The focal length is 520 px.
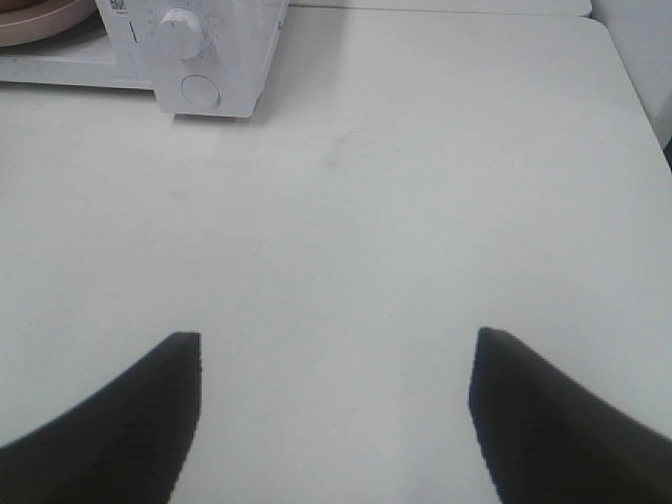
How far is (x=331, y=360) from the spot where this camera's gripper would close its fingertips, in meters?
0.249

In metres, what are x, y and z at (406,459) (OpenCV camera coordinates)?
(0.043, 0.138, 0.321)

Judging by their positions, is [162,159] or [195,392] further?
[162,159]

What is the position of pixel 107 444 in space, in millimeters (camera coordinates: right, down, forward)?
(-32, 30, 74)

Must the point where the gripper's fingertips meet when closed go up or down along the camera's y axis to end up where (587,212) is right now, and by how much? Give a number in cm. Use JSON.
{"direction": "up", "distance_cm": 4.7}

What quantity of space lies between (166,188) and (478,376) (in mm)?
405

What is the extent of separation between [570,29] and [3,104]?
64.4cm

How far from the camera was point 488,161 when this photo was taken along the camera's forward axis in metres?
0.493

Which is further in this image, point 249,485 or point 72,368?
point 72,368

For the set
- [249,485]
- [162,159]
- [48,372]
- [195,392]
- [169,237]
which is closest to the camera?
[195,392]

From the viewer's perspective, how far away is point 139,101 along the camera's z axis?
550mm

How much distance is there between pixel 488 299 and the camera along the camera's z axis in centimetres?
39.4

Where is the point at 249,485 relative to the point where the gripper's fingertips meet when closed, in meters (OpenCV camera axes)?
(-0.051, 0.119, 0.192)

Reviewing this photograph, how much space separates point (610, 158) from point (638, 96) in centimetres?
12.3

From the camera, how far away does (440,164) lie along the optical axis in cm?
48.9

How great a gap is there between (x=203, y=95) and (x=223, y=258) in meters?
0.168

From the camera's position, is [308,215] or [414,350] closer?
[414,350]

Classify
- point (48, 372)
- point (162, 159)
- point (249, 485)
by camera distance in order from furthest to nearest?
point (162, 159) > point (48, 372) > point (249, 485)

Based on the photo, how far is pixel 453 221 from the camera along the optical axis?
444 mm

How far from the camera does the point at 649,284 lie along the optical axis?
0.404 m

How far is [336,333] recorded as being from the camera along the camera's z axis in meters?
0.377

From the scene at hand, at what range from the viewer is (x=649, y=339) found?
0.373 m

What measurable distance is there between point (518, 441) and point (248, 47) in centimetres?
43.9

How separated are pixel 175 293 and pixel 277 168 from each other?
15.3 cm

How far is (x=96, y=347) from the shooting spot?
0.370m

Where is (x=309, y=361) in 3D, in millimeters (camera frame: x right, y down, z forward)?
(-19, 90, 362)

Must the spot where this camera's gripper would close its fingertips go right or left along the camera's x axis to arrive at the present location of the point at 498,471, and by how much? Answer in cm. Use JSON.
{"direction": "right", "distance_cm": 3.2}
